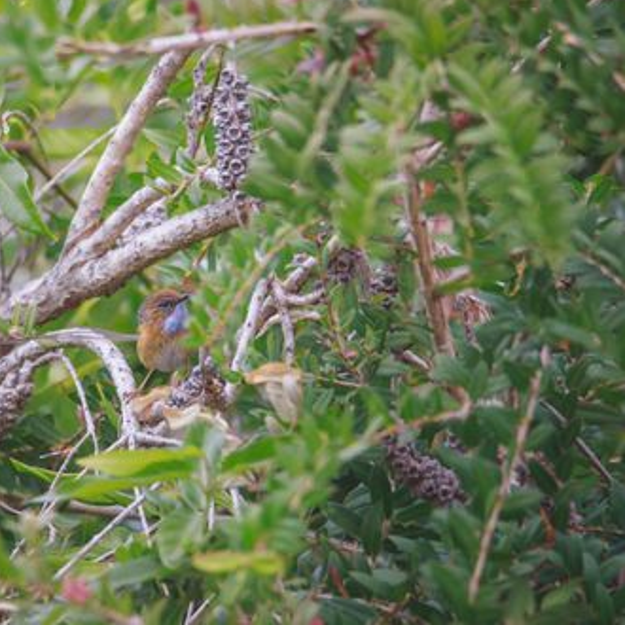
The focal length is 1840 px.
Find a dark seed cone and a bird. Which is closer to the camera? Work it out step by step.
Dark seed cone: at (232, 127), depth ≈ 122.4 cm
Bird: at (163, 330), depth ≈ 145.1 cm
Depths: 122.4 < 145.1
Closer to the camera: dark seed cone
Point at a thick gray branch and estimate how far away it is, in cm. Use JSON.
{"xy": [48, 305], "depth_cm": 140.0}
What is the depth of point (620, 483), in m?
1.14
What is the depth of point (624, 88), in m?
1.02
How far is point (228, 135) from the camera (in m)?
1.23
